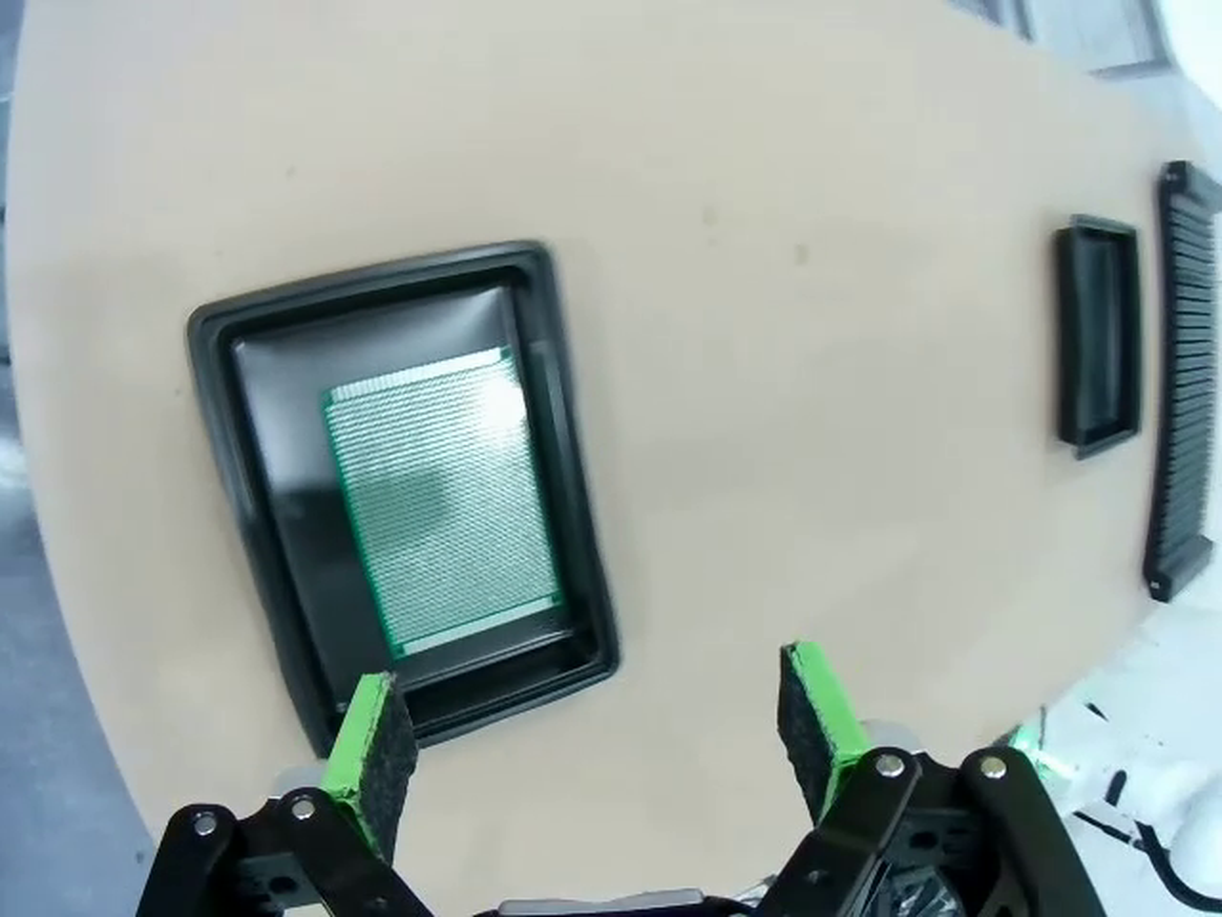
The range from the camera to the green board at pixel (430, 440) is 275 mm.
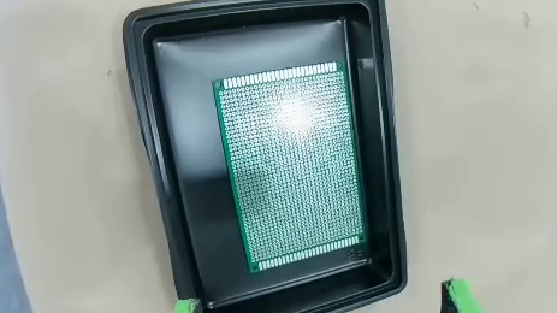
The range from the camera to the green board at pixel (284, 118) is 250 mm.
